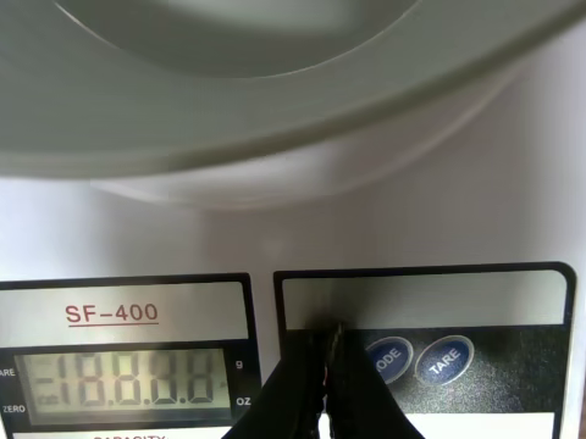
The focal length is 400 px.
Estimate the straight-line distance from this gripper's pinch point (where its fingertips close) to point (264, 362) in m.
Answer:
0.01

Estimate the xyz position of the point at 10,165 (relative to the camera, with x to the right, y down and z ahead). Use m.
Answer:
(-0.060, -0.012, 0.090)

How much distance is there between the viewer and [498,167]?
0.08 meters

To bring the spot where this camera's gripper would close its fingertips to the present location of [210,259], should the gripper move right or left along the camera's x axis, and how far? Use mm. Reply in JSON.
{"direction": "left", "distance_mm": 26}

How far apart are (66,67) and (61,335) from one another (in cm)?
6.3

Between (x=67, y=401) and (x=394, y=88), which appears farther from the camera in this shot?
(x=67, y=401)

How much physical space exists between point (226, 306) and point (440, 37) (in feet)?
0.25

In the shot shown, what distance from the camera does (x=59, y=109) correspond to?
8.9 cm

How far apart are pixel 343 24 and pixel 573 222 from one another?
0.221 ft

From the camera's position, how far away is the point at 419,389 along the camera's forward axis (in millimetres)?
95

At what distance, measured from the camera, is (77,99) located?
9.0 centimetres

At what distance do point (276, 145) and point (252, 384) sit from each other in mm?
59

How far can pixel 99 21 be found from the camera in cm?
9.2

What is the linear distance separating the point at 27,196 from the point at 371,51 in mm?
84

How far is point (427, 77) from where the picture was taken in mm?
78

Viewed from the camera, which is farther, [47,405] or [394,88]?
[47,405]

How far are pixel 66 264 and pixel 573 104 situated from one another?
0.389 ft

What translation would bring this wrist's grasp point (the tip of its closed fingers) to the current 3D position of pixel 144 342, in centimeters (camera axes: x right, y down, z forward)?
(-4.3, -0.4, 0.4)

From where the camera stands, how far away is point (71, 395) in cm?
10.4

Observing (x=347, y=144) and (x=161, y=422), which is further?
(x=161, y=422)

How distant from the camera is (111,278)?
0.315 ft

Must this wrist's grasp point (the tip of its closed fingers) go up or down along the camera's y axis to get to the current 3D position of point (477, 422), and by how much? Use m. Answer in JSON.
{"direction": "down", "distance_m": 0.017}

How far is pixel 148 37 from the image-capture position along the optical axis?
9.1cm

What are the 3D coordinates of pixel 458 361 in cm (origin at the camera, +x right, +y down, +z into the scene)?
(4.0, 3.4, 9.2)

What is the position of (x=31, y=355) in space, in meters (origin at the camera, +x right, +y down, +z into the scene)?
(-0.064, 0.034, 0.103)
